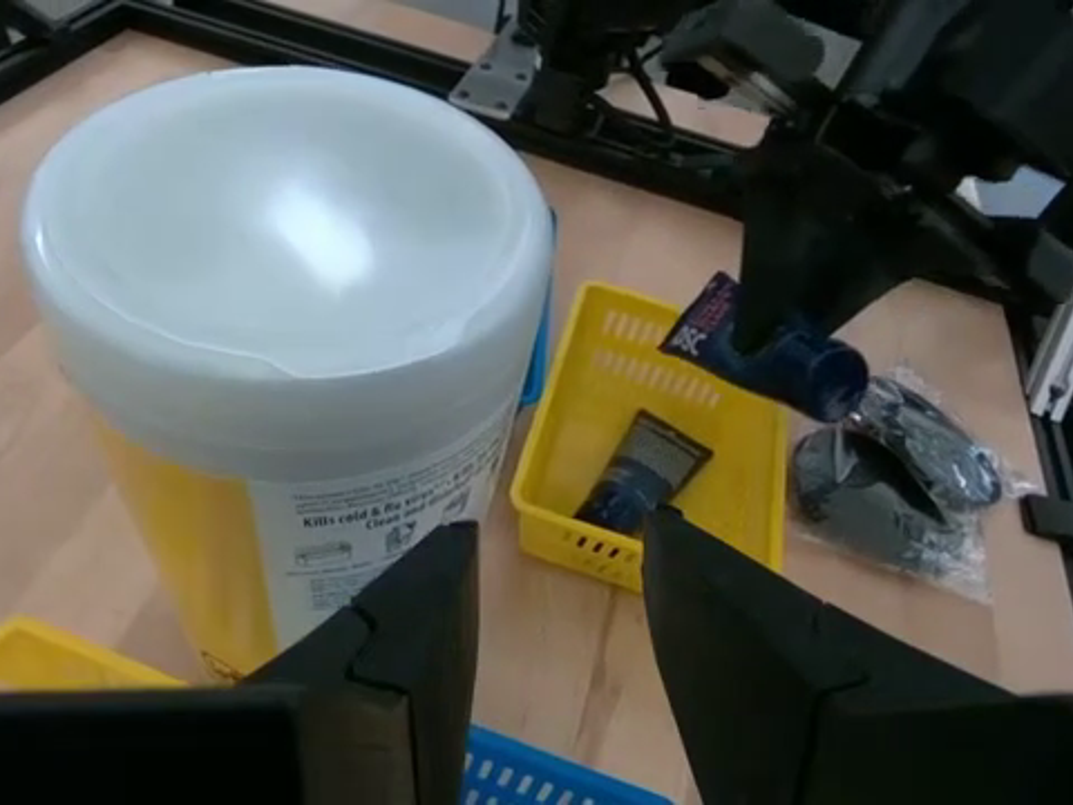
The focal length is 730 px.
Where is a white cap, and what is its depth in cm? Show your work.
Pixel: (287, 231)
Edge pixels: (30, 272), (546, 272)
Apparent size = 546 - 30 = 516 px
Physical size ≈ 9.3 cm
Distance = focal length × physical size / apparent size = 730 × 9.3 / 516 = 13.2 cm
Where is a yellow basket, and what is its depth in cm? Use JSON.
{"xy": [613, 379], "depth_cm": 40.6}
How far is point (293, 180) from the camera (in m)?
0.15
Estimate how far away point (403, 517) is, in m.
0.16
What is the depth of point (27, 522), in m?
0.31
